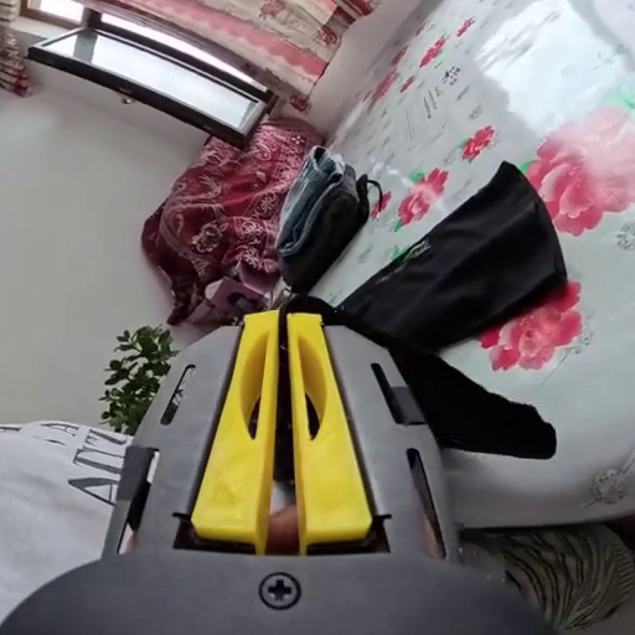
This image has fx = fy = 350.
Ranking the point at (160, 134) and the point at (62, 143) by distance from the camera, which comes out farther? Use a full sentence.
Checking the point at (160, 134) against the point at (62, 143), the farther from the camera turns out to be the point at (160, 134).

What is the depth value of the point at (91, 382)? Use a full sentence.
The point at (91, 382) has a depth from the camera of 1.2 m.

The point at (266, 20) closer than the point at (521, 520)?
no

Please tell me the depth of the point at (66, 261) as seen from the camera. Use a full sentence.
Seen from the camera, the point at (66, 261) lies at a depth of 1.4 m.

